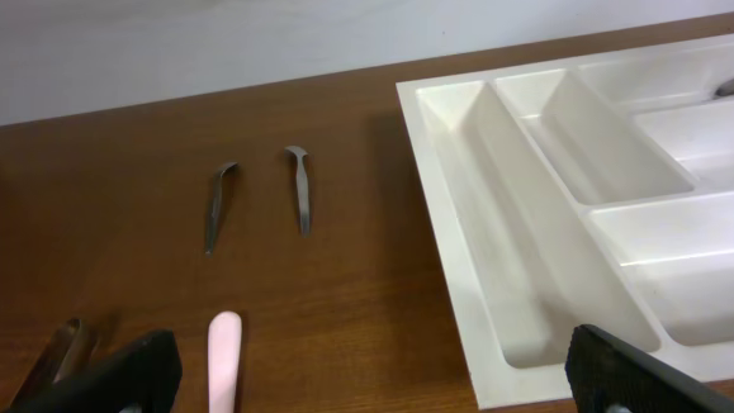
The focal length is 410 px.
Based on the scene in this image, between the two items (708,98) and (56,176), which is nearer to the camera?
(708,98)

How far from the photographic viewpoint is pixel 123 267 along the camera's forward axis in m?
0.343

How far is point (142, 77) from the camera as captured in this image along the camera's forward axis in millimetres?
572

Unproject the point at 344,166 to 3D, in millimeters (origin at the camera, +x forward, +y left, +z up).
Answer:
(411, 22, 40)

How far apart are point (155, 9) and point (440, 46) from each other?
1.240ft

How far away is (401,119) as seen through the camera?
18.35 inches

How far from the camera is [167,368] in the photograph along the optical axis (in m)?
0.092

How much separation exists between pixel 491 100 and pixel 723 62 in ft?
0.801

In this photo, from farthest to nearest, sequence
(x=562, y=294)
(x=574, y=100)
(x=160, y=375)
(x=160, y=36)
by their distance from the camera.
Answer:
(x=160, y=36) → (x=574, y=100) → (x=562, y=294) → (x=160, y=375)

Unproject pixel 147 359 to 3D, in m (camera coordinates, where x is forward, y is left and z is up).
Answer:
(0.084, 0.044, -0.031)

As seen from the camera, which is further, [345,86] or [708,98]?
[345,86]

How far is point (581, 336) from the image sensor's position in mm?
89

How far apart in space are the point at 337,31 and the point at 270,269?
1.227ft

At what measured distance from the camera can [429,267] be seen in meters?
0.301

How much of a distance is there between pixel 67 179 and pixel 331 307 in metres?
0.370

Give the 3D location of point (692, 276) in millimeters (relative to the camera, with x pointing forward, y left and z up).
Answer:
(259, -211, -46)

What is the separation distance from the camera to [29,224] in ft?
1.339

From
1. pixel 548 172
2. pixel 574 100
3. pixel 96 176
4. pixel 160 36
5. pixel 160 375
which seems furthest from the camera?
pixel 160 36

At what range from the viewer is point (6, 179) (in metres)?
0.482

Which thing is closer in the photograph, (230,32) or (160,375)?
(160,375)

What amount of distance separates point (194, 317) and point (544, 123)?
37.0 cm

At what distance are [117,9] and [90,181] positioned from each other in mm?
230

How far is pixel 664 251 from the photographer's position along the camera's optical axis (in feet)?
0.871
